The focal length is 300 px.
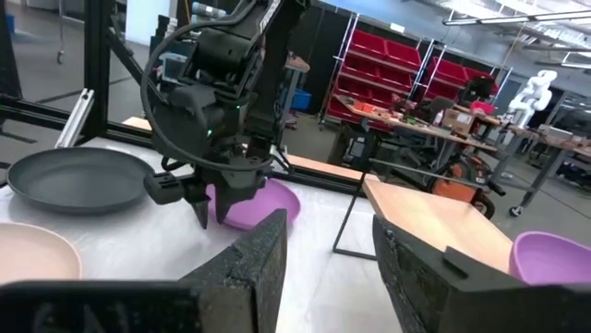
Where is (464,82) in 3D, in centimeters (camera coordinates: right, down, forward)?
(225.4, -114.4, 400.0)

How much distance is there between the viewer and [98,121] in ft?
2.053

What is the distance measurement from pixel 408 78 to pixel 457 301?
4.267 meters

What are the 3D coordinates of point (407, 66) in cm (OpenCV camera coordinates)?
(143.0, -130.6, 383.2)

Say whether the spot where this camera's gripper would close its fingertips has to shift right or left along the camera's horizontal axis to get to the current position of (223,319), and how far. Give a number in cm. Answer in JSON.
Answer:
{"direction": "left", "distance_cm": 2.2}

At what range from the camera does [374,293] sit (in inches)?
17.86

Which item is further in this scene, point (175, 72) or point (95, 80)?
point (175, 72)

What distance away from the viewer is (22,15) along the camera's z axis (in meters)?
3.651

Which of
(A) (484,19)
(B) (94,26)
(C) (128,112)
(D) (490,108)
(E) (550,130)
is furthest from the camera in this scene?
(A) (484,19)

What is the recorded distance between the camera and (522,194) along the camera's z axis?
11.940 ft

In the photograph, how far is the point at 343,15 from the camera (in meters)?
3.608

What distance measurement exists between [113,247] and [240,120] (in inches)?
9.39

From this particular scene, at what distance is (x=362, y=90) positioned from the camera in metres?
3.838

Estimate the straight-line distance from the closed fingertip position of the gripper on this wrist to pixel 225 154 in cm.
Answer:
28.7

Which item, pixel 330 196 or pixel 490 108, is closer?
pixel 330 196

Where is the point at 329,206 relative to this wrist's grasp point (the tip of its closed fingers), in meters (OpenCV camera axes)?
(0.061, 0.065, 0.544)

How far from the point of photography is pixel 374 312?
419 mm

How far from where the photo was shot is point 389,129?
3387 mm

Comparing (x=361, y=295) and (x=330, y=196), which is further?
(x=330, y=196)

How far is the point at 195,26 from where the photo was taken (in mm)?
337

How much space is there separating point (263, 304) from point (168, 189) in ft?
1.066

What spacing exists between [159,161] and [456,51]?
15.509 ft

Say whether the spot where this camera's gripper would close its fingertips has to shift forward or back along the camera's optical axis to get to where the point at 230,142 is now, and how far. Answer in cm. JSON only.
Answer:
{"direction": "forward", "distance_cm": 27.4}

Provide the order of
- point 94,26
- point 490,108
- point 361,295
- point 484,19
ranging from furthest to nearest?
point 484,19, point 490,108, point 94,26, point 361,295

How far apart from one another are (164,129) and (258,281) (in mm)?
289

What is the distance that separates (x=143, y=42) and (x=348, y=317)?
479.1 centimetres

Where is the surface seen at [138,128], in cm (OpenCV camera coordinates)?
(-37.2, -9.4, 70.6)
